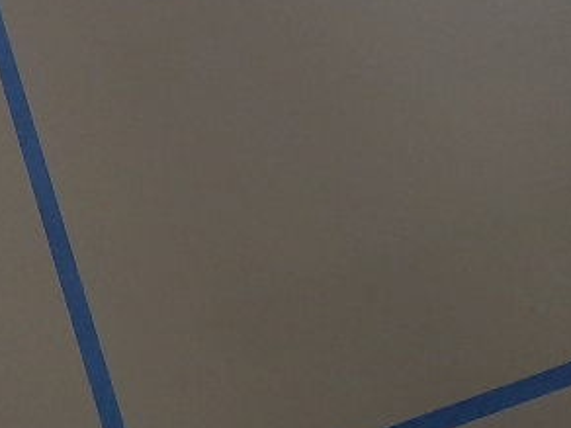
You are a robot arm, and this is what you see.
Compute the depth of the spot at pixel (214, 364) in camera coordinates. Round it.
44 cm
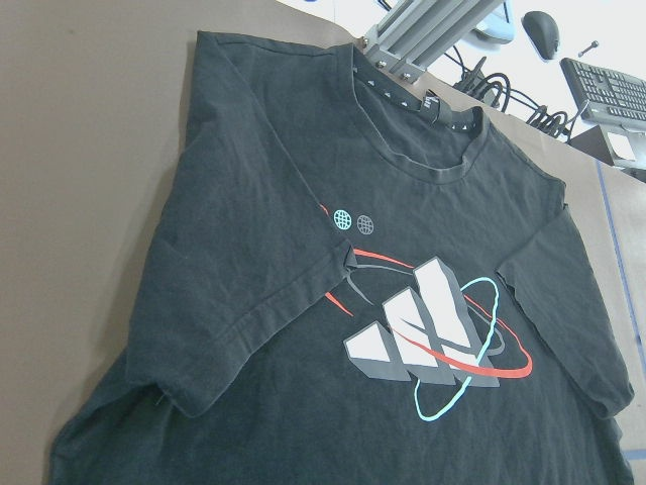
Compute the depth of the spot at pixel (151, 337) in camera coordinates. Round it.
26 cm
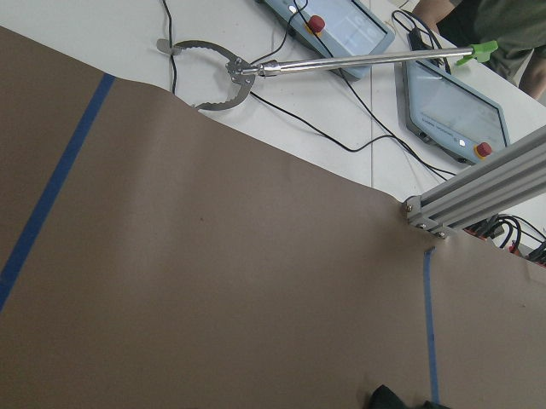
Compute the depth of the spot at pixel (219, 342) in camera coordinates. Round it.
32 cm
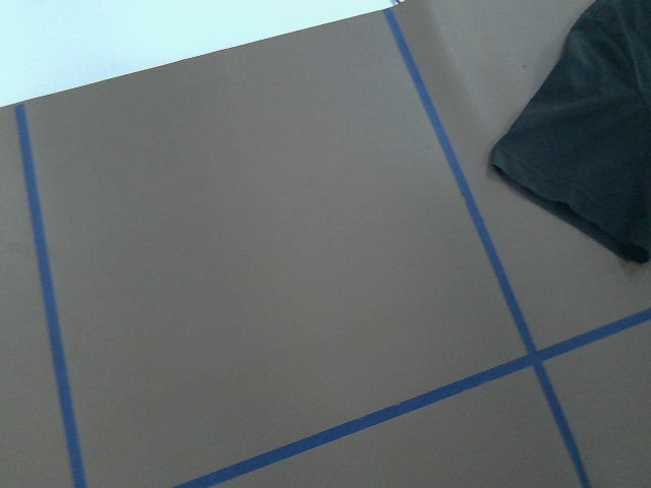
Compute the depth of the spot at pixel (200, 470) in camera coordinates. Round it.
40 cm
